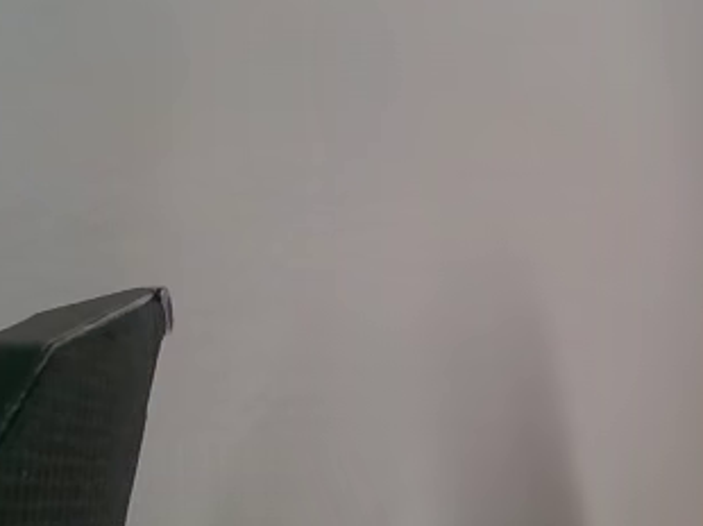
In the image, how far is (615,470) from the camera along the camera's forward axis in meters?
0.138

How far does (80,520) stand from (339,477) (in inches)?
2.07

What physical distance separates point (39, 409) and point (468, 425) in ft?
0.257

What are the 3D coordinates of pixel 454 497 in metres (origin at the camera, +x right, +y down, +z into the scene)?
(0.015, 0.034, 0.129)

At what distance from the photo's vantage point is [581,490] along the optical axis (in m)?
0.134

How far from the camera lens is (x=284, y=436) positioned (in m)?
0.126

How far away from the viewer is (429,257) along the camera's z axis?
151 mm

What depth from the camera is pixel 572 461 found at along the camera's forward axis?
0.448 ft

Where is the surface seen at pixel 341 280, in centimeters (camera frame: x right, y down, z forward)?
(-0.1, 0.3, 14.4)

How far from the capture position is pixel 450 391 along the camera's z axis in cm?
13.8

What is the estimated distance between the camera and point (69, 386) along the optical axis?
7.6 cm

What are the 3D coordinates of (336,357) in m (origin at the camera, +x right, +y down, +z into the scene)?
(-0.002, 0.014, 0.136)

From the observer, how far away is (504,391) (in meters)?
0.141

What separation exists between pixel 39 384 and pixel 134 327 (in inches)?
0.88

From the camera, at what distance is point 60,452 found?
0.242 feet

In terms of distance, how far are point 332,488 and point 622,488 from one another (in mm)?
46
